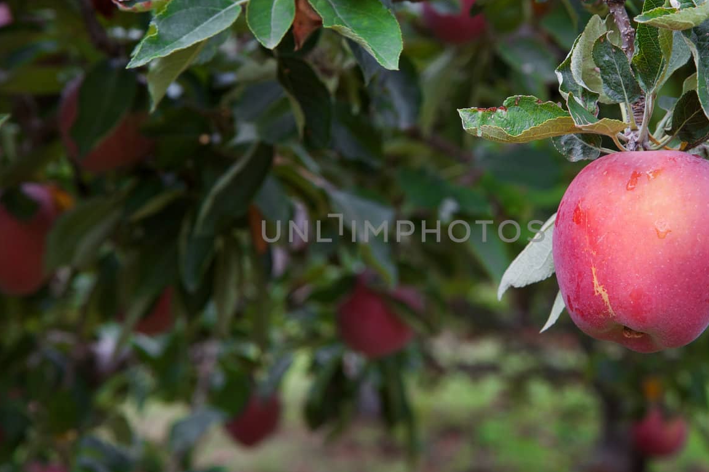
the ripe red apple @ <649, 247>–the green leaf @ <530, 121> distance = 6.7 cm
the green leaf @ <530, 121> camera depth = 48.2 cm
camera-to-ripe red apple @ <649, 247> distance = 48.5 cm
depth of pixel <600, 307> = 49.4 cm
